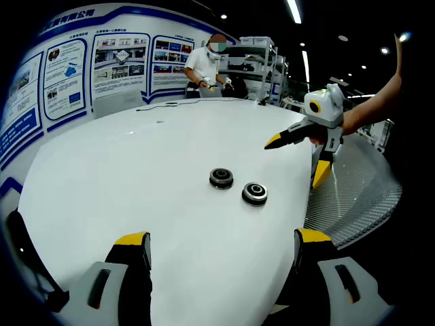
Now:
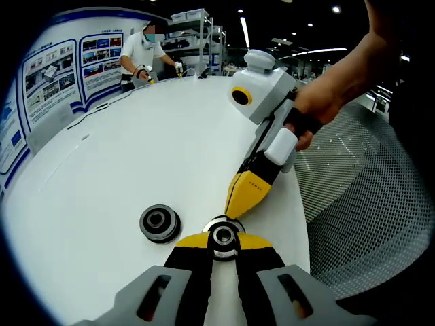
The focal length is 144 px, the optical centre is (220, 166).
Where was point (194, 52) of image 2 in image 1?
[258, 78]
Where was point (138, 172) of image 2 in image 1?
[210, 154]
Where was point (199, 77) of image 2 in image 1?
[259, 103]
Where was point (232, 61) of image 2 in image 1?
[291, 94]
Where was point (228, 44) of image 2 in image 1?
[289, 76]
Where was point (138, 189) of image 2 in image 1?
[209, 161]
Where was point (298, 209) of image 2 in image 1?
[304, 199]
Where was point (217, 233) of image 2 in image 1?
[254, 187]
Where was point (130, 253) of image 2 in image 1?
[195, 188]
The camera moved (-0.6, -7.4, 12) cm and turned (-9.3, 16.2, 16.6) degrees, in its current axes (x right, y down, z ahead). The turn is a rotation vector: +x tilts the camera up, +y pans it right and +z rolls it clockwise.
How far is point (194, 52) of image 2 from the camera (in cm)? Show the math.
Same point in image 1: (258, 78)
Lens distortion: too large to triangulate
Depth: about 206.1 cm
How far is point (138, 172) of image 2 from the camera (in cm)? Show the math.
Same point in image 1: (210, 154)
Lens distortion: too large to triangulate
Depth: about 20.9 cm
